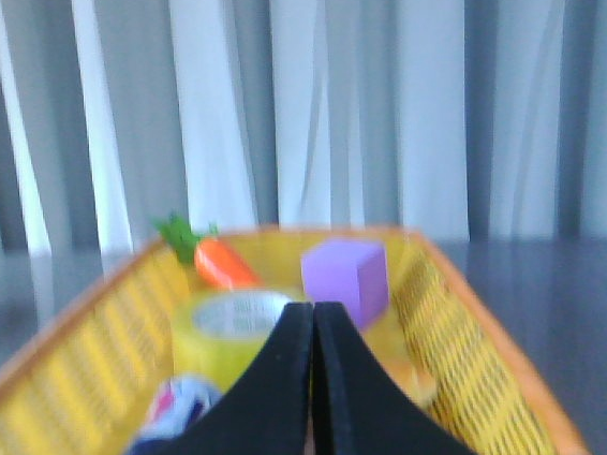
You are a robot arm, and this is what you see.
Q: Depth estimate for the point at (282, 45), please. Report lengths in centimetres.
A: Around 70.2 centimetres.
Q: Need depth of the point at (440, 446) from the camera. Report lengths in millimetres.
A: Around 63 millimetres.
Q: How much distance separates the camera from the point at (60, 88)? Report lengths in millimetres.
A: Around 781 millimetres.
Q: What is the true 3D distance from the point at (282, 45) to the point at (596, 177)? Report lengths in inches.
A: Around 19.0 inches.
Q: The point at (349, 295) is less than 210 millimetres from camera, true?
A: No.
